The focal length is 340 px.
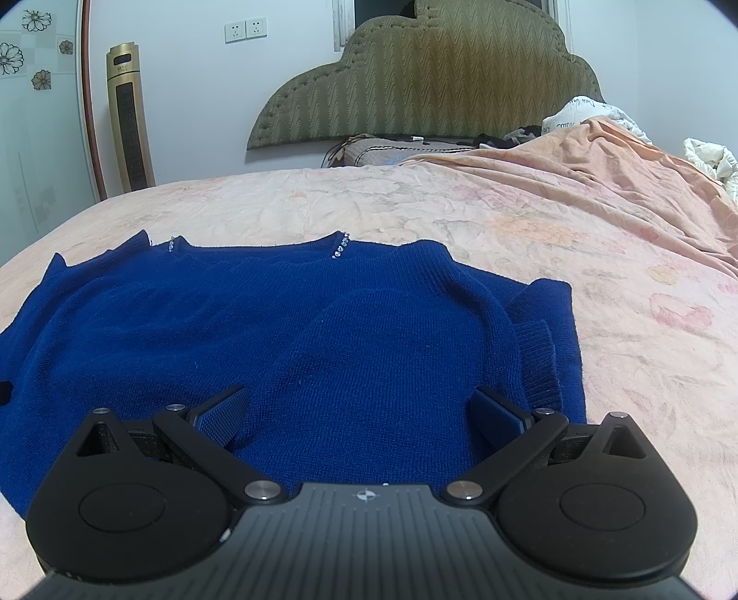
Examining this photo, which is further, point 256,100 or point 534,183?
point 256,100

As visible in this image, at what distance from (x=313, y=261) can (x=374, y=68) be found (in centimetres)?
126.5

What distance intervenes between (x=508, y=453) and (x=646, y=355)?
17.6 centimetres

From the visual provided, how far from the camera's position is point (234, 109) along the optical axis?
1.151 m

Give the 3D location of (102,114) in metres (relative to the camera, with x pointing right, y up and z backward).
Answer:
(-1.143, 0.847, -0.987)

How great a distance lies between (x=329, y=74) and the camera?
1.123m

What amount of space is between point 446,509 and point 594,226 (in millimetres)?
407

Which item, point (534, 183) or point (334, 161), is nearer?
point (534, 183)

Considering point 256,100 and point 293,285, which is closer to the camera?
point 293,285

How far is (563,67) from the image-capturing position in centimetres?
116.2

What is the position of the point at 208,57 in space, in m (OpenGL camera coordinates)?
(-0.626, 1.011, -1.005)

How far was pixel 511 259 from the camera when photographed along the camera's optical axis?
27.2 cm

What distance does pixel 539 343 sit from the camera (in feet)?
0.507

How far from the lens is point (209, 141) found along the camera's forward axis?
3.946 ft

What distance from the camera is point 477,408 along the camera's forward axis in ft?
0.386

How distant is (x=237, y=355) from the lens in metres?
0.150

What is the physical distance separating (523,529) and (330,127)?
1.432 m

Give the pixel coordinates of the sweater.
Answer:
[286, 332]
